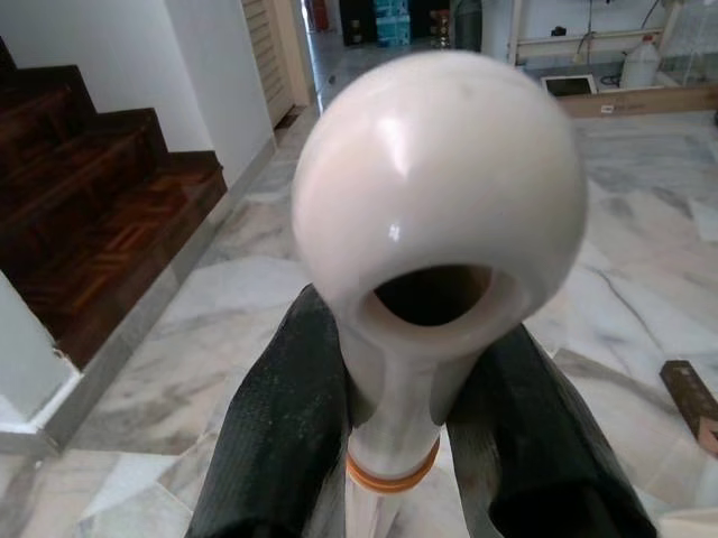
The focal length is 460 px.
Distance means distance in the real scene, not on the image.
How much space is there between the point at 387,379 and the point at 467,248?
0.022 m

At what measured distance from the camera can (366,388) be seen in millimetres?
71

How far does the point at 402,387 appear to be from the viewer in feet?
0.221

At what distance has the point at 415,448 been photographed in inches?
3.61

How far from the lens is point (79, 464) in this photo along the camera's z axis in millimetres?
938

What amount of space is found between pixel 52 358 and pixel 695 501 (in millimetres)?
1249

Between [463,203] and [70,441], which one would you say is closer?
[463,203]

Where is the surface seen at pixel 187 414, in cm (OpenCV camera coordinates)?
(-38.4, 31.8, 100.1)

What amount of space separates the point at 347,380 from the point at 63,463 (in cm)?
113.6

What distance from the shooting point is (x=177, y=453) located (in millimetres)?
930

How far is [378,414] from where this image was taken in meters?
0.077

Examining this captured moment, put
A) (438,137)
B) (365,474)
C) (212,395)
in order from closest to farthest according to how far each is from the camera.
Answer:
(438,137) → (365,474) → (212,395)

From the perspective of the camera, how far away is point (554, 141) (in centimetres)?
6.1

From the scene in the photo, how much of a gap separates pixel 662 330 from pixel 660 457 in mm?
336

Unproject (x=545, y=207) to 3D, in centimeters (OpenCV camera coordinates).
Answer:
(2.4, -0.8, 5.9)

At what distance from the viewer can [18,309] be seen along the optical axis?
0.910 m

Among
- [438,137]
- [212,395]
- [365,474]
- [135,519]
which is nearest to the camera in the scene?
[438,137]

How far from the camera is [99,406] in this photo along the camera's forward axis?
104.7 cm

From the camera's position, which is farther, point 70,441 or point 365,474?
point 70,441

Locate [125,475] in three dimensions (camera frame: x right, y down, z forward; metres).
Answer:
(-0.473, 0.411, 0.906)

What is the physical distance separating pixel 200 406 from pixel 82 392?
0.871 feet

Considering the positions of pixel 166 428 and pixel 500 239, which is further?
pixel 166 428

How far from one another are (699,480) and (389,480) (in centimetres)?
94.1
